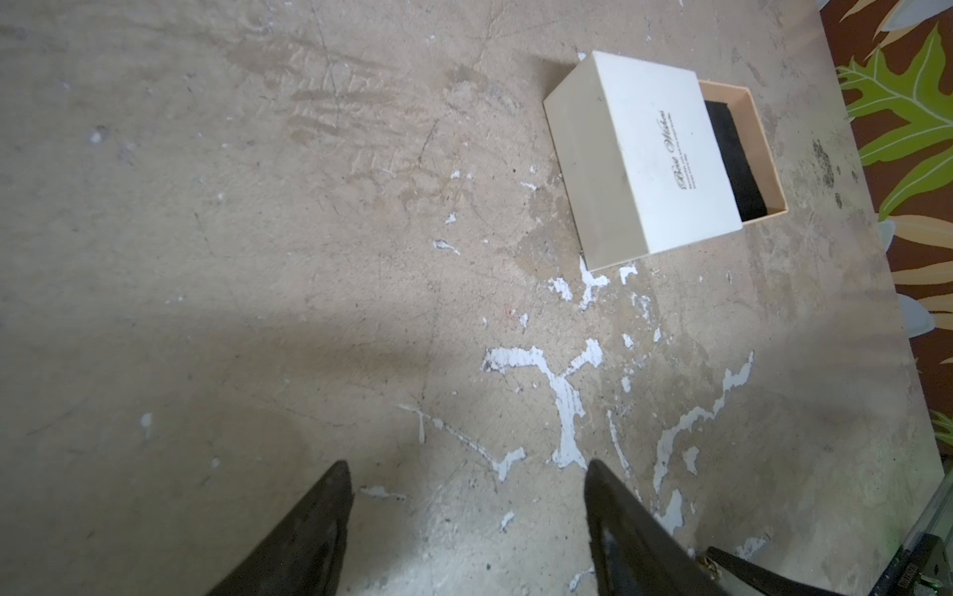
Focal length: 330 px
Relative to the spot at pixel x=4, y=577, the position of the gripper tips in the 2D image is higher.
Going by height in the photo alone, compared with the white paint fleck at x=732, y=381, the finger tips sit lower.
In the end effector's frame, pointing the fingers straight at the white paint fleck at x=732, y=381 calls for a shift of 0.177 m to the right and 0.064 m down.
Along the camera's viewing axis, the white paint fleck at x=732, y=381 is 0.226 m out.
